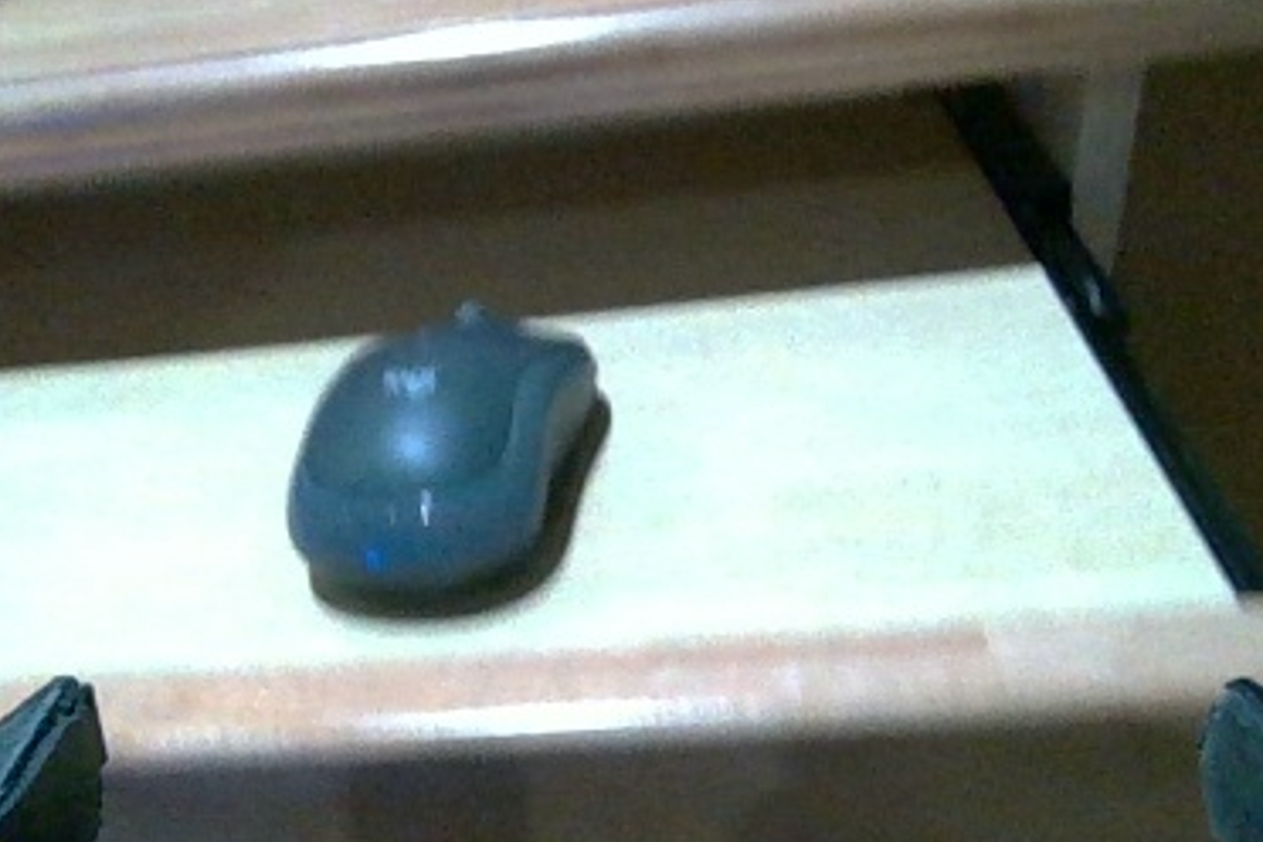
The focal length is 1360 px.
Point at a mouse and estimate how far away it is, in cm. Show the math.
Pixel: (443, 432)
Endpoints: (317, 405), (551, 513)
Size in the image = sqrt((551 - 317)^2 + (513 - 405)^2) = 258 px
Actual size: about 5.4 cm
Distance from the camera = focal length * actual size / size in the image = 1360 * 5.4 / 258 = 28.5 cm
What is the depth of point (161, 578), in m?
0.295
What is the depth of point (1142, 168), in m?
0.381
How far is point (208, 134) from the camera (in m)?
0.348
